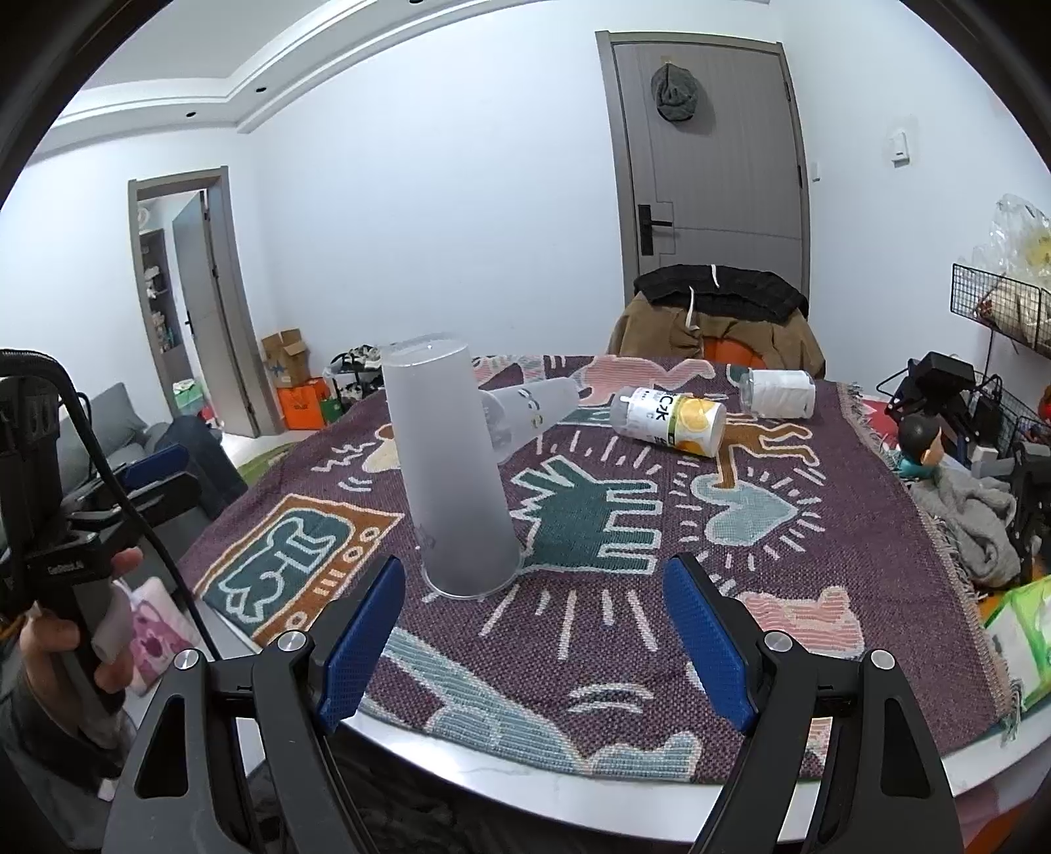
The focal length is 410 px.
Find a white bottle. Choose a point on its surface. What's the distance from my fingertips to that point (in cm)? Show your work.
Where the fingertips would meet: pixel (534, 563), depth: about 12.9 cm
White bottle: pixel (684, 422), depth: about 41.4 cm
Ahead = object depth - fingertip depth = 41.4 - 12.9 = 28.5 cm
Right of the fingertips: about 16.3 cm
Down from the fingertips: about -6.8 cm
Straight-line distance = sqrt(ahead^2 + right^2 + down^2) = sqrt(28.5^2 + 16.3^2 + (-6.8)^2) = 33.5 cm
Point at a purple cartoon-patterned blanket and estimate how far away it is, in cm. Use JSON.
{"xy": [567, 671], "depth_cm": 23.0}
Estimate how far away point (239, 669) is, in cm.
6.2
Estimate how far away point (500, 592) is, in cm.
29.4
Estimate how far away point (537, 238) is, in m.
1.701
